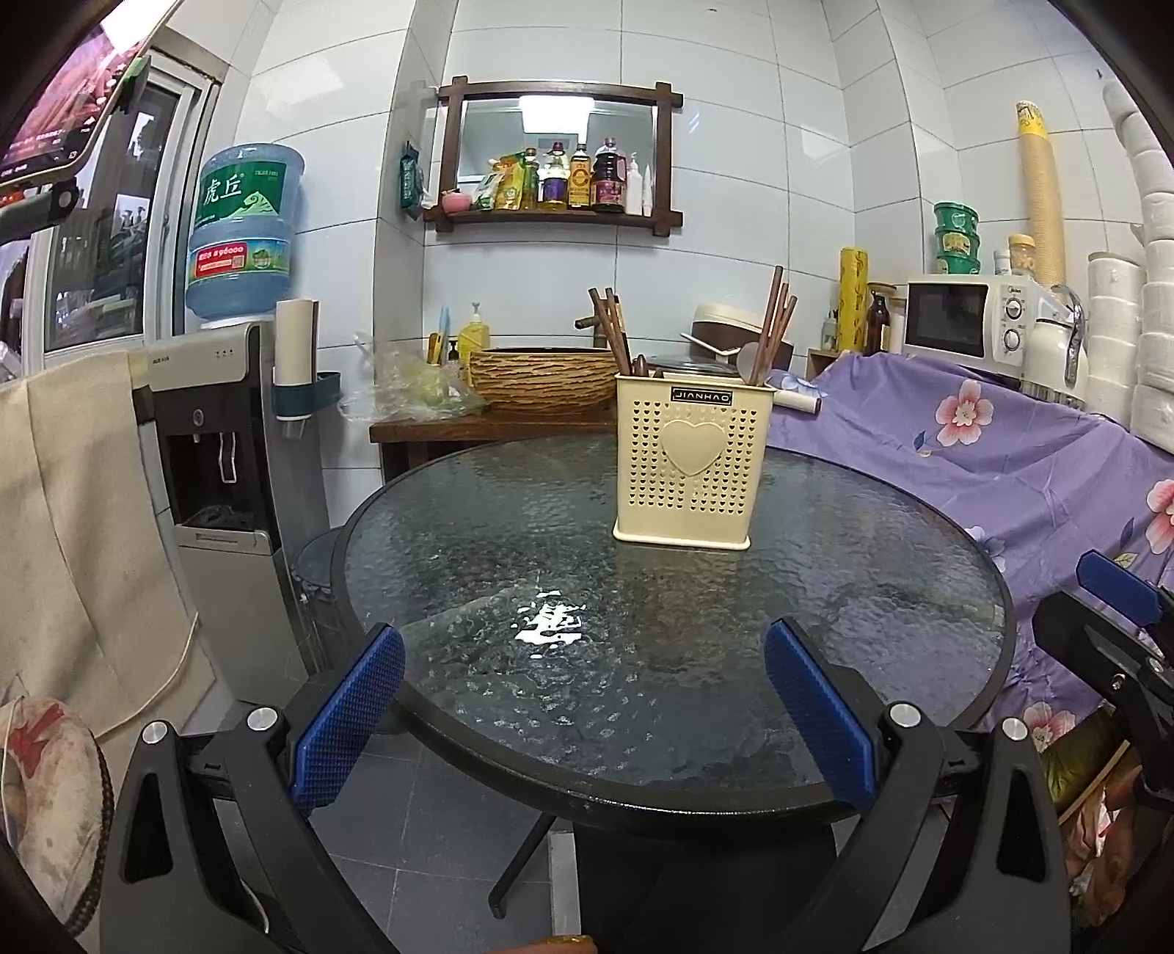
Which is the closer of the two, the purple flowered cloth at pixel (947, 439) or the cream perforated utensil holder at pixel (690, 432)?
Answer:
the cream perforated utensil holder
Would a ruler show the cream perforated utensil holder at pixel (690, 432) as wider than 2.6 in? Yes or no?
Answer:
yes
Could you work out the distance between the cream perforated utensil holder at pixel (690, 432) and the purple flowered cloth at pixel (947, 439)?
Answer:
roughly 78 cm
